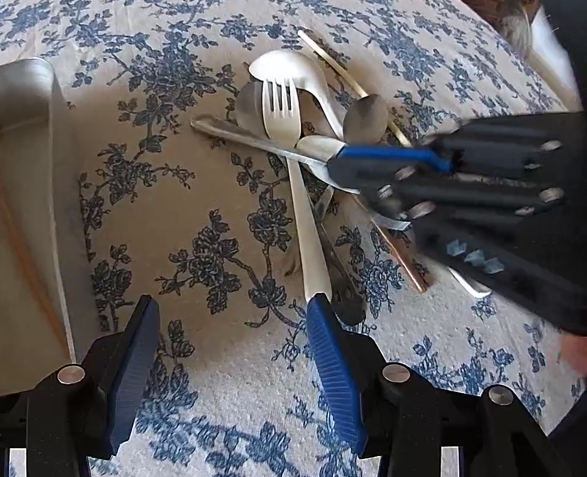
The camera is separated from the point at (262, 190) by 8 inches.
From where the picture was taken, the point at (109, 217) is about 7 inches away.
Out of the point at (405, 21) and the point at (14, 404), closest to the camera is the point at (14, 404).
The distance from the camera to the point at (466, 185) is 5 inches.
From the viewpoint of this photo, the point at (147, 92) is 9 inches away.
